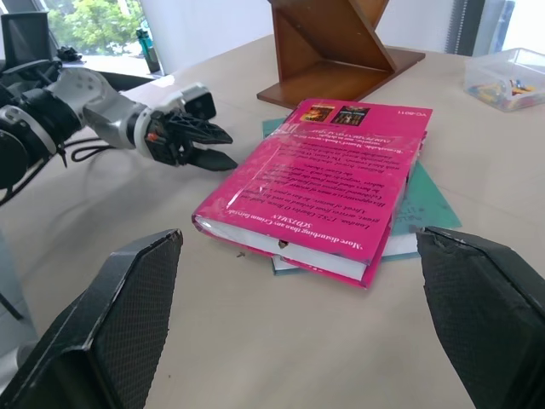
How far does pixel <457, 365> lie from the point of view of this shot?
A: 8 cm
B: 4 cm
A: 8 cm
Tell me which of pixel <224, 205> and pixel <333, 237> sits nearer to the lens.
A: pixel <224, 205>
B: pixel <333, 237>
B: pixel <333, 237>
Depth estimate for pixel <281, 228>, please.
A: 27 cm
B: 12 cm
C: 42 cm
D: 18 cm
A: 27 cm
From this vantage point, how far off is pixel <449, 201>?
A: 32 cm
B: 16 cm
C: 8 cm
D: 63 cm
A: 32 cm
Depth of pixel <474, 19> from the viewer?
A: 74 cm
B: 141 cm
A: 74 cm
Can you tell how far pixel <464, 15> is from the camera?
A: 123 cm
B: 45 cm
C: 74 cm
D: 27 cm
C: 74 cm
